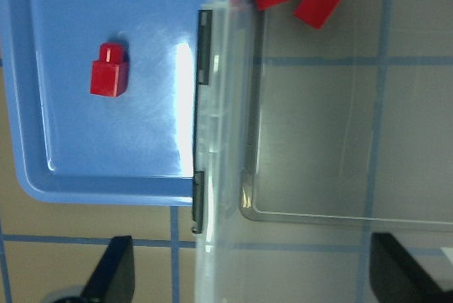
- required lateral move for the red block near 110,70: left
- Wrist camera up/down from the gripper's centerline toward the red block near 110,70: up
